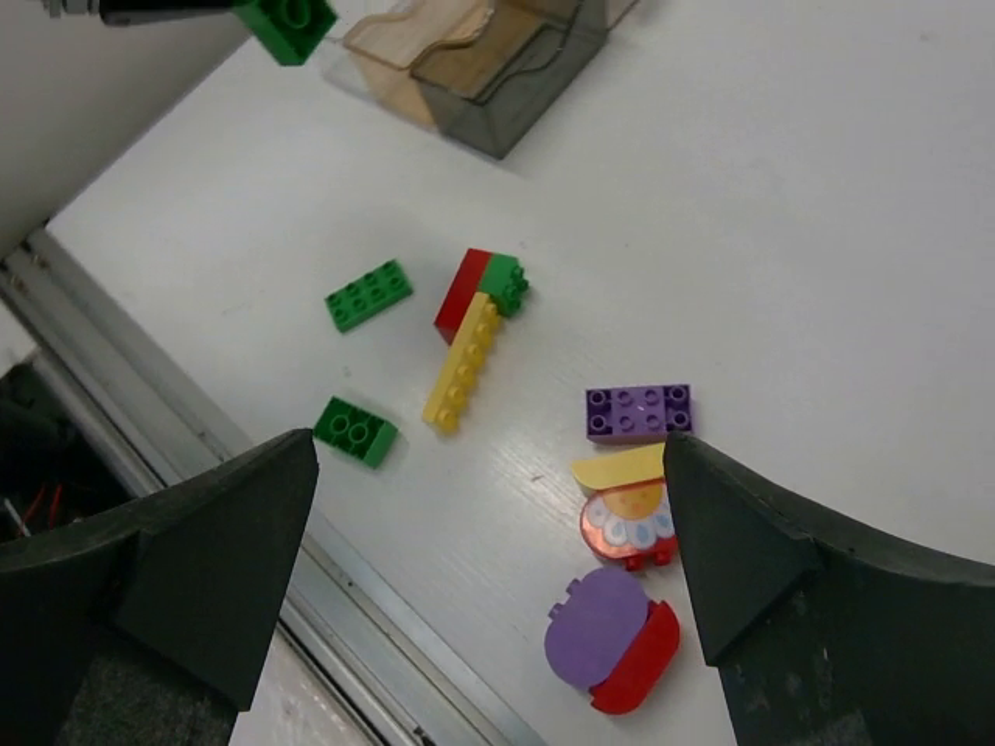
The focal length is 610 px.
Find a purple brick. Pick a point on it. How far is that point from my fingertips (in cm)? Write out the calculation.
Where the fingertips would meet: pixel (487, 447), depth ≈ 14.9 cm
Purple brick: pixel (630, 415), depth ≈ 36.7 cm
Ahead = object depth - fingertip depth = 36.7 - 14.9 = 21.8 cm
Right of the fingertips ≈ 7.7 cm
Down from the fingertips ≈ 0.9 cm
Distance = sqrt(ahead^2 + right^2 + down^2) = sqrt(21.8^2 + 7.7^2 + 0.9^2) = 23.1 cm
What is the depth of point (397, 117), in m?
0.548
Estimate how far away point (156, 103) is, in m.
0.665
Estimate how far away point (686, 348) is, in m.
0.397
